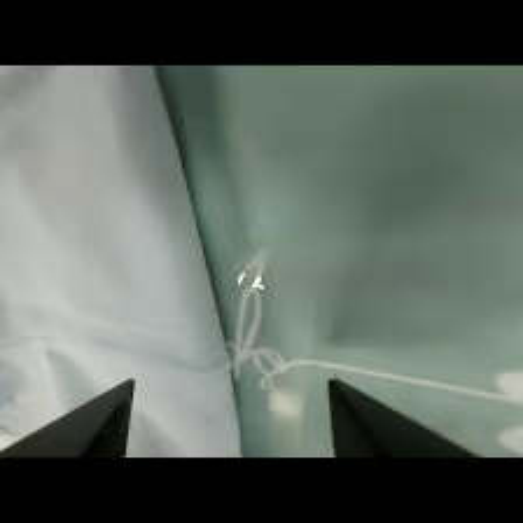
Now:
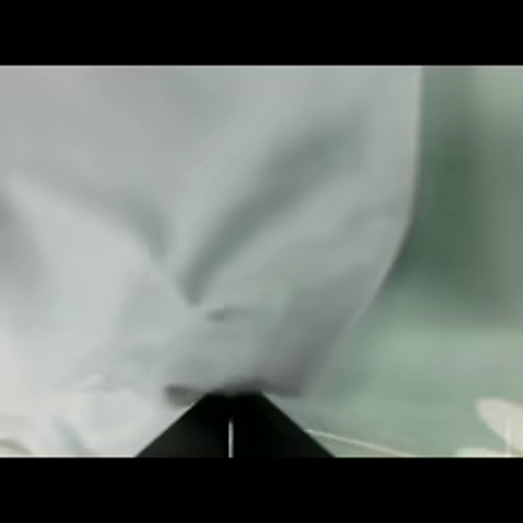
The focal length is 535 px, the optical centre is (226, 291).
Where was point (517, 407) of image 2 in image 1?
out of view
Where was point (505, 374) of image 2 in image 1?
out of view
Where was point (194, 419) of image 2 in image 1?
on the gripper
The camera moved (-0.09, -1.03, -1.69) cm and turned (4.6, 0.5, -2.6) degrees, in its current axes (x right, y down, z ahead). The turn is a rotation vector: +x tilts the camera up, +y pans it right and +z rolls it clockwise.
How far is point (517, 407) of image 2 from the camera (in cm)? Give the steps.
Match in image 1: out of view, so can't triangulate
Depth by eye: about 14.9 cm
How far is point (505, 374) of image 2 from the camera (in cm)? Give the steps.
Match in image 1: out of view, so can't triangulate
Depth by eye: about 14.5 cm
